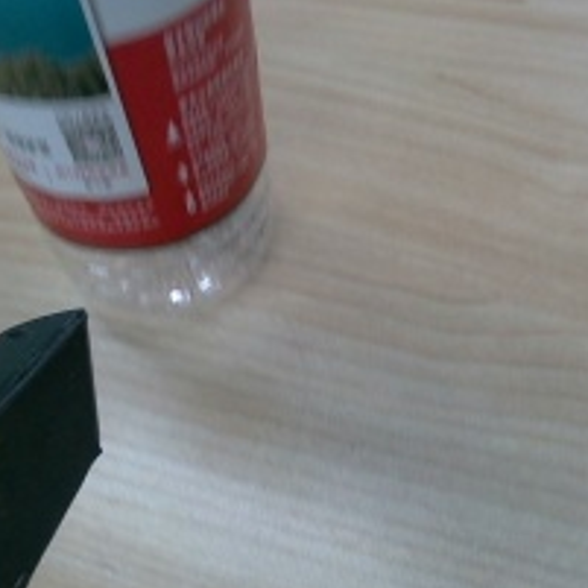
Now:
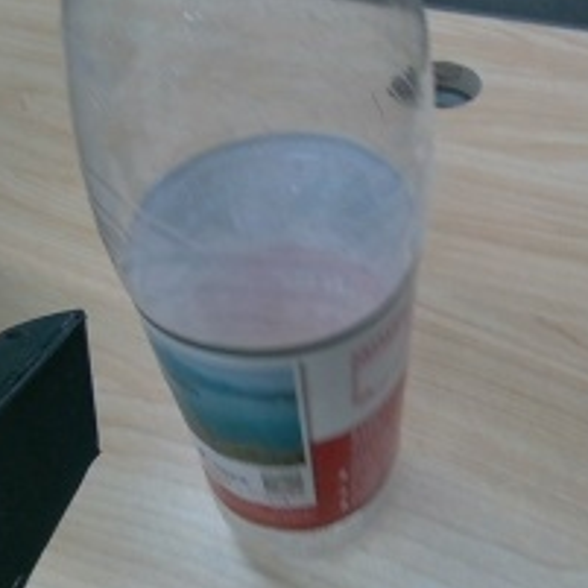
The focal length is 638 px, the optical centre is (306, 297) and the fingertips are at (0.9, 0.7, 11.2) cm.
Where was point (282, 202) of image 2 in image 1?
out of view
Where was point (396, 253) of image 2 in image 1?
out of view
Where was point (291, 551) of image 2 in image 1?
[152, 308]
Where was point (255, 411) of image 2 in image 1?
out of view
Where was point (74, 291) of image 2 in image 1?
out of view
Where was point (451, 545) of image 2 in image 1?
[342, 292]
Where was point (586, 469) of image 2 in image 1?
[492, 210]
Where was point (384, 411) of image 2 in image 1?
[213, 23]
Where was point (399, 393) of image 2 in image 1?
[238, 17]
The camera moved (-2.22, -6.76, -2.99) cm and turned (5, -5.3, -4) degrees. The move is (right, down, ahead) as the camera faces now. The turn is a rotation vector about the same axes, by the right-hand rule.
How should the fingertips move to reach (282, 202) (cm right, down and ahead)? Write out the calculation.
Same point in image 1: out of view, so can't triangulate
Estimated depth ≈ 10.6 cm
Right of the camera = (x - centre x) * depth / focal length = (282 - 306) * 10.6 / 638 = -0.4 cm
Down from the camera = (y - centre y) * depth / focal length = (202 - 297) * 10.6 / 638 = -1.6 cm
Offset = (right, down, depth) - fingertips = (-0.4, -1.6, 10.6) - (0.9, 0.7, 11.2) = (-1.3, -2.3, -0.6) cm
Would the fingertips close on that exact spot? no
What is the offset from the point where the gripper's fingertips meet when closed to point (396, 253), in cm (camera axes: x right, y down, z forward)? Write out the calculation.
Same point in image 1: out of view, so can't triangulate
Estimated depth ≈ 12.1 cm
Right of the camera = (x - centre x) * depth / focal length = (396 - 306) * 12.1 / 638 = 1.7 cm
Down from the camera = (y - centre y) * depth / focal length = (253 - 297) * 12.1 / 638 = -0.8 cm
Offset = (right, down, depth) - fingertips = (1.7, -0.8, 12.1) - (0.9, 0.7, 11.2) = (0.8, -1.5, 0.9) cm
Would the fingertips close on that exact spot? maybe
